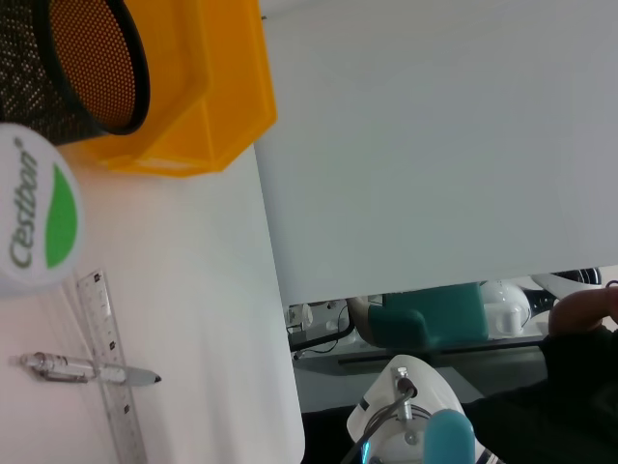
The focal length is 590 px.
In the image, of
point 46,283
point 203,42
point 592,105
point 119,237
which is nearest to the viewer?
point 46,283

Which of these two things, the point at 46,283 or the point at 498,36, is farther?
the point at 498,36

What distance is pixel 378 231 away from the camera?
809mm

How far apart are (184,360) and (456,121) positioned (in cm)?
46.7

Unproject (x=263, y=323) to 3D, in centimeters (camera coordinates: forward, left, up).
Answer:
(73.5, 4.8, -11.1)

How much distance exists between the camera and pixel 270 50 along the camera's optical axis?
820 millimetres

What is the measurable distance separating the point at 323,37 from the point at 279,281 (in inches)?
13.62

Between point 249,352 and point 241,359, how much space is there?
0.026 m

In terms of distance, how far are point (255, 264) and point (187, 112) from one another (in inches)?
15.21

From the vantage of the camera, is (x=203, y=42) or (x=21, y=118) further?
(x=203, y=42)

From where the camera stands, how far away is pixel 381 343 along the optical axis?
151.3cm

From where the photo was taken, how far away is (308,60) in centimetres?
80.8

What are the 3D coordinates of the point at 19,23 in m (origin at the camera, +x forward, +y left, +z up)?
(0.251, 0.119, 0.089)

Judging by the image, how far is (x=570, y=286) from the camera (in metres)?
1.947

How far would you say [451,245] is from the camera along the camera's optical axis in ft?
2.580

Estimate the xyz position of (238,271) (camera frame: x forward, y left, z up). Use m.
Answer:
(0.685, 0.073, -0.043)

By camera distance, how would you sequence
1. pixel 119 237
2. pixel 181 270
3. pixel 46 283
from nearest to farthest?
pixel 46 283, pixel 119 237, pixel 181 270

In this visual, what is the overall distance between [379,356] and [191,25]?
6.137ft

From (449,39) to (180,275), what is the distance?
0.470 m

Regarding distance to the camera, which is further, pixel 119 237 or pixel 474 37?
pixel 474 37

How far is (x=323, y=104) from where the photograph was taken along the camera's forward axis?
80.9 centimetres

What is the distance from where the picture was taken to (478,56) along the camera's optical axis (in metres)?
0.753

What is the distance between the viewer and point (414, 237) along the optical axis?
2.616 ft
